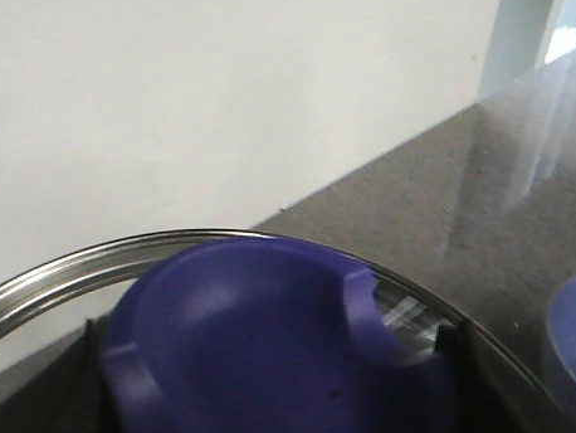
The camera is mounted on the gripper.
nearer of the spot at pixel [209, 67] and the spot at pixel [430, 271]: spot at pixel [209, 67]
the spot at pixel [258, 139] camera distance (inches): 19
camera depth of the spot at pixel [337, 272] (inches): 5
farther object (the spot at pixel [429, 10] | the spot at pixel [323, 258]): spot at pixel [429, 10]
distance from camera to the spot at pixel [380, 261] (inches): 20
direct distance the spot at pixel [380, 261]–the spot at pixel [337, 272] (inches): 16
